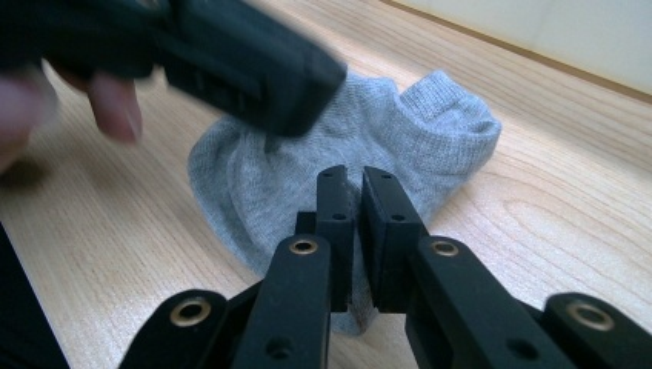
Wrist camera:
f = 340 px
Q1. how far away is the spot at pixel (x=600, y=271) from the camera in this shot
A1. About 104 mm

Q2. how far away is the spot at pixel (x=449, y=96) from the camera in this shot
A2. About 99 mm

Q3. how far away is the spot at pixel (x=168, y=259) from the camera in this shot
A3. About 119 mm

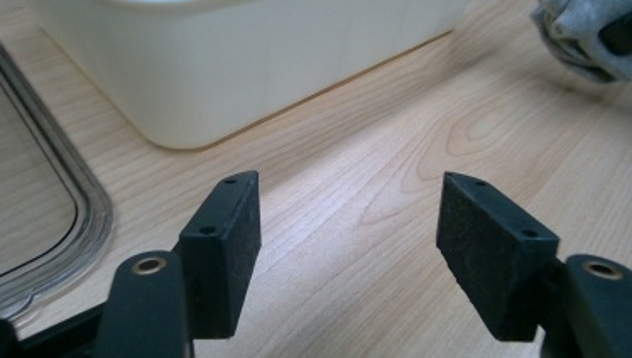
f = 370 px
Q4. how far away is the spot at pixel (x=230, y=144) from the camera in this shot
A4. About 189 mm

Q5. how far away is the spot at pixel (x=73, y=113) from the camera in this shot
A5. About 191 mm

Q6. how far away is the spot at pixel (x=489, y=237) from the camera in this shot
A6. About 77 mm

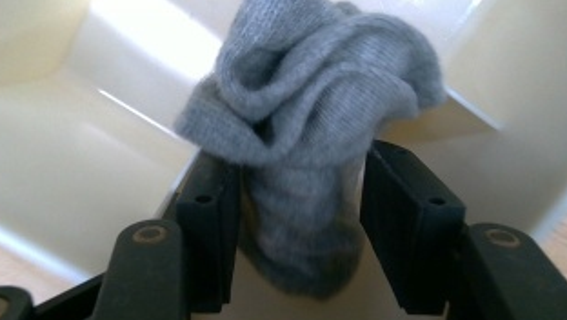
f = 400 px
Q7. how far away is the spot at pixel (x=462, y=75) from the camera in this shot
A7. About 125 mm

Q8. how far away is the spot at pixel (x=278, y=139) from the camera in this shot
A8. About 82 mm

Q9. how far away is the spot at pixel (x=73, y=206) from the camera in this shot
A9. About 85 mm

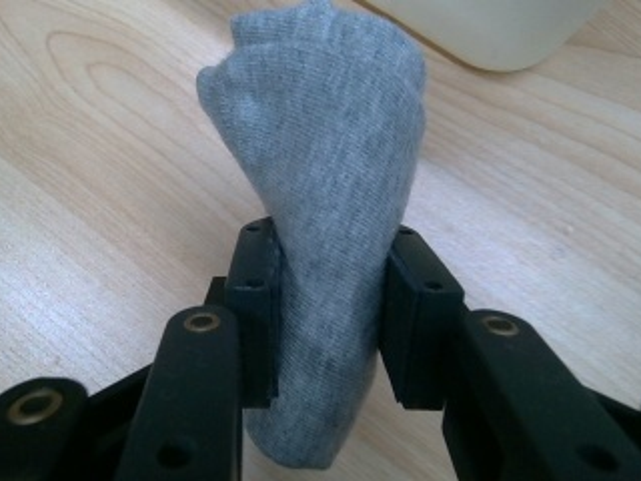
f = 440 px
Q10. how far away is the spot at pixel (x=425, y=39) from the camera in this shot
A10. About 169 mm

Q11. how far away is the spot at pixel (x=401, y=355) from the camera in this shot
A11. About 80 mm

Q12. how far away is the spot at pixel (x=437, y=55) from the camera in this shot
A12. About 168 mm

